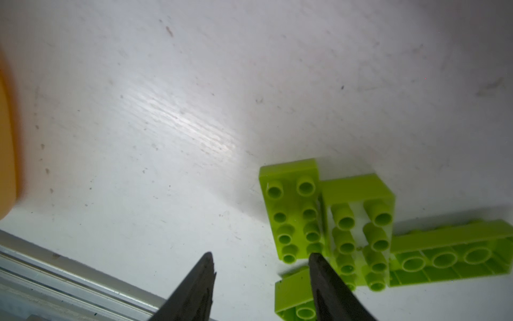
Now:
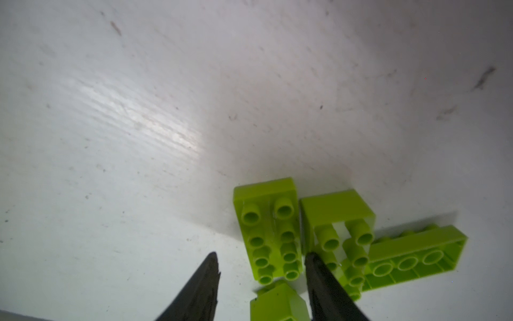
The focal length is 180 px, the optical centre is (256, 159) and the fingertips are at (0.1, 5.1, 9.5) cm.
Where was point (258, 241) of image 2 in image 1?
[282, 218]
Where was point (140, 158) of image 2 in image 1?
[184, 139]
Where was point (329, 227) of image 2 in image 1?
[345, 206]
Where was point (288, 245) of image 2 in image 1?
[311, 225]
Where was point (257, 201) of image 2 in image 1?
[280, 178]
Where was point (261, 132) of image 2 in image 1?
[285, 113]
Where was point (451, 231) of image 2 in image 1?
[499, 225]
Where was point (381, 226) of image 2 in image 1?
[415, 217]
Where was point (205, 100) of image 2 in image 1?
[236, 86]
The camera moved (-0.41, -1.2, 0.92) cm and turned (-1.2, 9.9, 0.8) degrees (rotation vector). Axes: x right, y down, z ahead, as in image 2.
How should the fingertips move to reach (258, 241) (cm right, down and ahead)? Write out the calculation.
In image 1: (282, 218)
Lens distortion: small
Without the rotation = (282, 218) rotated by (1.2, -9.9, -0.8) degrees = (251, 213)
Parallax in y = 213 − 241 = -28 px
Pixels from centre = 213 − 159 = 54 px
Depth = (focal length × move down − pixels from centre × move ahead) / parallax = (180 × (-1.2) − 54 × 0.92) / (-28) = (-216 − 49.68) / (-28) = -265.68 / (-28) = 9.5 cm
Right of the camera ≈ 0.1 cm
Down from the camera ≈ 4.0 cm
Offset = (right, down, depth) − fingertips = (0.1, 4.0, 9.5) − (0.1, 5.1, 9.5) = (0.0, -1.1, 0.0) cm
If I closed now, would that point be between the fingertips? yes
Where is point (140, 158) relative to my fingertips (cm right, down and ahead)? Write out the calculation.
In image 1: (184, 139)
Lens distortion: small
Without the rotation = (184, 139) rotated by (1.2, -9.9, -0.8) degrees = (144, 134)
Parallax in y = 134 − 158 = -24 px
Pixels from centre = 134 − 159 = -25 px
Depth = (focal length × move down − pixels from centre × move ahead) / parallax = (180 × (-1.2) − (-25) × 0.92) / (-24) = (-216 − (-23)) / (-24) = -193 / (-24) = 8.0 cm
Right of the camera = (x − centre x) × depth / focal length = (140 − 256) × 8.0 / 180 = -5.2 cm
Down from the camera = (y − centre y) × depth / focal length = (158 − 159) × 8.0 / 180 = 0.0 cm
Offset = (right, down, depth) − fingertips = (-5.2, 0.0, 8.0) − (0.1, 5.1, 9.5) = (-5.3, -5.1, -1.5) cm
If I closed now, would that point be between the fingertips? no
